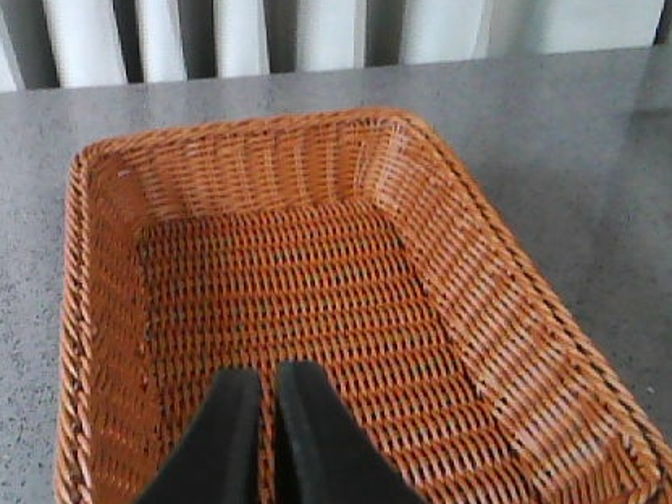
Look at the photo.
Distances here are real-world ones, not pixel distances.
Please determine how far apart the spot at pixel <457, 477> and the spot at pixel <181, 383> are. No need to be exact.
15 centimetres
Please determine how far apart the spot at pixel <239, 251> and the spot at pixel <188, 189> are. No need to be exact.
6 centimetres
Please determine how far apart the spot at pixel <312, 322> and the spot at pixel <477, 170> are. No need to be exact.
22 centimetres
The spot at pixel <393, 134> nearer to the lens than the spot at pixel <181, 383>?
no
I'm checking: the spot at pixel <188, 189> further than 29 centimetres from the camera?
yes
